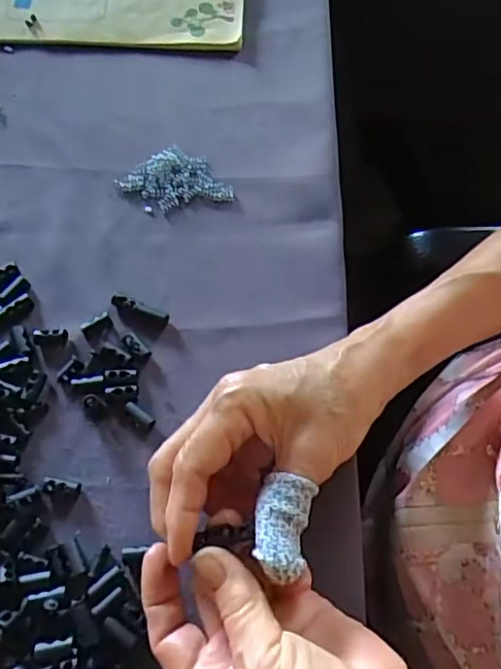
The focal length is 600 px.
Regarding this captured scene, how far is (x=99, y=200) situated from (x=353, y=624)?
294mm

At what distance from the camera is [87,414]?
13.51 inches

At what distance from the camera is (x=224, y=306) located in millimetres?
370

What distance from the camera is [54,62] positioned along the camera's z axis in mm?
456

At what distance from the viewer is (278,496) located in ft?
0.86

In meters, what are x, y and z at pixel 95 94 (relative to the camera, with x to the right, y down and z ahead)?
(-0.115, -0.178, 0.440)

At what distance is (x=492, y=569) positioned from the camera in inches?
11.25

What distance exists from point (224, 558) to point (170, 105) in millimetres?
321

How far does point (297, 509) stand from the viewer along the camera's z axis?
0.26m

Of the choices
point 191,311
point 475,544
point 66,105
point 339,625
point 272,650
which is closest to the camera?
point 272,650

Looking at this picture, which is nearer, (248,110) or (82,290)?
(82,290)

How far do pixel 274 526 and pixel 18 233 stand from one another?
0.839 feet

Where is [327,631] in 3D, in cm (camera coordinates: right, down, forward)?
(3.4, 13.0, 26.9)

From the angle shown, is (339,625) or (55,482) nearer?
(339,625)

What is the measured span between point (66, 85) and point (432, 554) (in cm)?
40.2

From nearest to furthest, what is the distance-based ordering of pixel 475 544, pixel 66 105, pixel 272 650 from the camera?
pixel 272 650 < pixel 475 544 < pixel 66 105

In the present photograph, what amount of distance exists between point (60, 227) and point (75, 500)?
17.5 centimetres

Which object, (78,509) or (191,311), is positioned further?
(191,311)

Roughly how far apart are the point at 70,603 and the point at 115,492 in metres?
0.06

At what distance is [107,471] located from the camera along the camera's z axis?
33.0 centimetres

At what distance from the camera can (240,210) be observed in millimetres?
397

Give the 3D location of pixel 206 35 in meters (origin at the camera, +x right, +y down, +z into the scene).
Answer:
(-0.034, -0.234, 0.461)

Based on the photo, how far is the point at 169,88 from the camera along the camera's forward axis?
0.45m
